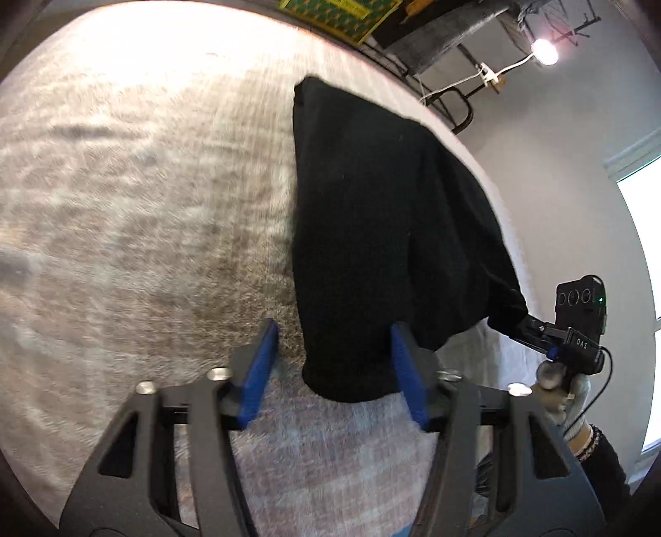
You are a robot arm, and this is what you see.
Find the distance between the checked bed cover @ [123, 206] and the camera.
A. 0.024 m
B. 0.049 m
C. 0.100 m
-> C
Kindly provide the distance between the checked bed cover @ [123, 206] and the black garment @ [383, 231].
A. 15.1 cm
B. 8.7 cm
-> A
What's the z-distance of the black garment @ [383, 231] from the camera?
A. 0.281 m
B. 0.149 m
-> B
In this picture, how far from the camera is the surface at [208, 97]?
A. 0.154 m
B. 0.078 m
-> A
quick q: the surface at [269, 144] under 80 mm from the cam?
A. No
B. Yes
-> A
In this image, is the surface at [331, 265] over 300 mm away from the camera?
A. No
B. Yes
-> A
